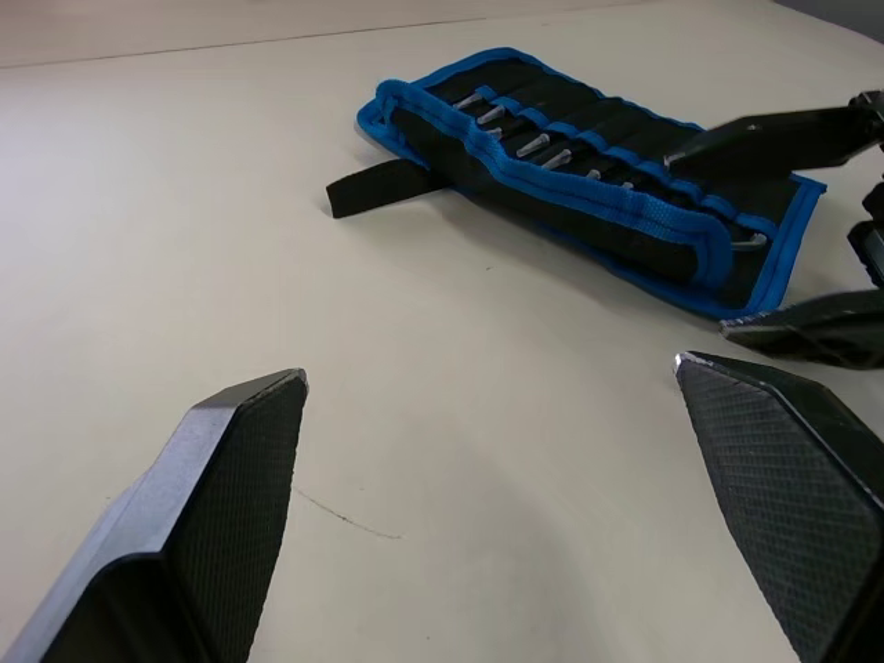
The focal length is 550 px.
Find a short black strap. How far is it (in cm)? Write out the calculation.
Pixel: (397, 180)
Opposite edges: (381, 165), (392, 202)
Apparent size = sqrt((392 - 381)**2 + (202 - 165)**2) = 39 px
Physical size ~ 1.7 cm
Distance = focal length * physical size / apparent size = 550 * 1.7 / 39 = 24.0 cm
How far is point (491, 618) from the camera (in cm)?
12.3
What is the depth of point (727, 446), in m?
0.085
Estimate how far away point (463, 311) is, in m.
0.193
